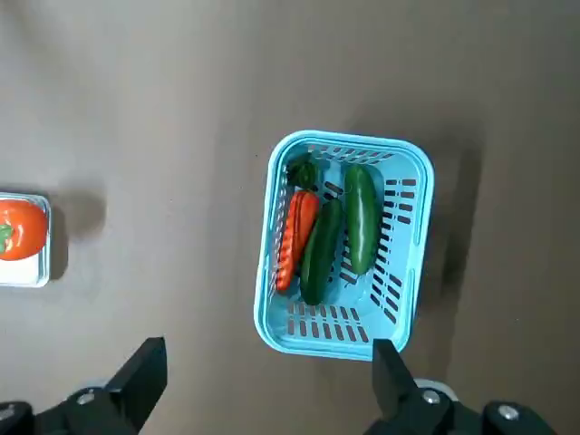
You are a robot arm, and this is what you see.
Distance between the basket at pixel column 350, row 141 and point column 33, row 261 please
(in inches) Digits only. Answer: 20.2
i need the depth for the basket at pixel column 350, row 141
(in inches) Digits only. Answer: 16.5
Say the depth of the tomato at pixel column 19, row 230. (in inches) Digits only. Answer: 18.7
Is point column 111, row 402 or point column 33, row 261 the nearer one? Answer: point column 111, row 402
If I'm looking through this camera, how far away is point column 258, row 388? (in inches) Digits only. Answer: 23.8
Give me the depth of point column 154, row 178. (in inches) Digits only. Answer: 22.2
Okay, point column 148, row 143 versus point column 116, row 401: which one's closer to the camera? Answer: point column 116, row 401
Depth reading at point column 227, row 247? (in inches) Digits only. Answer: 22.7
